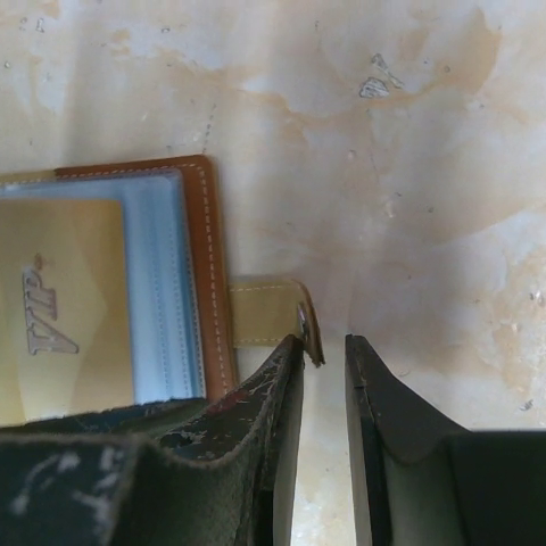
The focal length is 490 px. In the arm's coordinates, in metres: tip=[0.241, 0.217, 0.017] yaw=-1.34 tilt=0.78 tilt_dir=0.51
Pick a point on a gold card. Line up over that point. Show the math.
Gold card: pixel (35, 249)
Where the gripper would land: (330, 339)
Gap right in the image: about -0.090 m
Gap up in the image: about 0.027 m
Image right, in the arm's axes = (cos(yaw), sin(yaw)) = (cos(-1.34), sin(-1.34)) = (0.229, -0.973)
Image up, in the arm's axes = (-sin(yaw), cos(yaw)) = (0.973, 0.229)
Move = gap right * image right + gap up * image up = -0.090 * (0.229, -0.973) + 0.027 * (0.973, 0.229) = (0.006, 0.094) m
New position = tip + move = (0.241, 0.217) + (0.006, 0.094) = (0.247, 0.311) m
Distance to move = sqrt(0.006^2 + 0.094^2) = 0.094 m
Lined up to begin with (within 0.02 m)? 0.094 >= 0.02, so no
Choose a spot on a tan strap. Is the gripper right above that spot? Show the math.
Tan strap: pixel (273, 313)
Where the gripper would land: (330, 339)
Gap right in the image: about -0.019 m
Gap up in the image: about 0.007 m
Image right, in the arm's axes = (cos(yaw), sin(yaw)) = (cos(-1.34), sin(-1.34)) = (0.229, -0.973)
Image up, in the arm's axes = (-sin(yaw), cos(yaw)) = (0.973, 0.229)
Move = gap right * image right + gap up * image up = -0.019 * (0.229, -0.973) + 0.007 * (0.973, 0.229) = (0.002, 0.020) m
New position = tip + move = (0.241, 0.217) + (0.002, 0.020) = (0.243, 0.237) m
Distance to move = sqrt(0.002^2 + 0.020^2) = 0.02010 m
Lined up (within 0.02 m)? 0.02010 >= 0.02, so no
